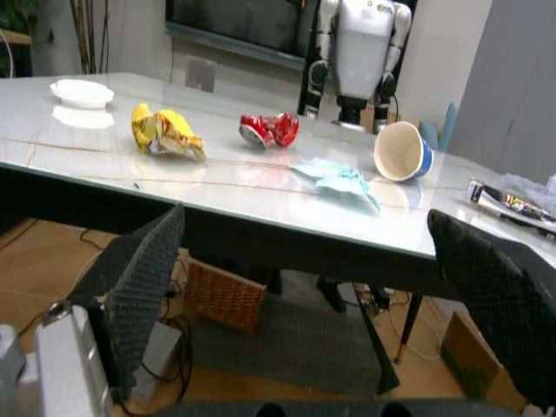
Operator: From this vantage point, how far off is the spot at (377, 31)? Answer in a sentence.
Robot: Seen from the camera, the spot at (377, 31) lies at a depth of 1019 mm.
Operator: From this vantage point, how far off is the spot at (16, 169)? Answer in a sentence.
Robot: Seen from the camera, the spot at (16, 169) lies at a depth of 260 mm.
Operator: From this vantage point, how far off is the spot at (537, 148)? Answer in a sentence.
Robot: Seen from the camera, the spot at (537, 148) lies at a depth of 1266 mm.
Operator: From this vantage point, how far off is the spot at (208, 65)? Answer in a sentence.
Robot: Seen from the camera, the spot at (208, 65) lies at a depth of 1993 mm.
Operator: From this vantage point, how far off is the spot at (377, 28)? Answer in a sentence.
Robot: Seen from the camera, the spot at (377, 28) lies at a depth of 1017 mm.
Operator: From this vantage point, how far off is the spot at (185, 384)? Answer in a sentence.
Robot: Seen from the camera, the spot at (185, 384) lies at a depth of 1019 mm.
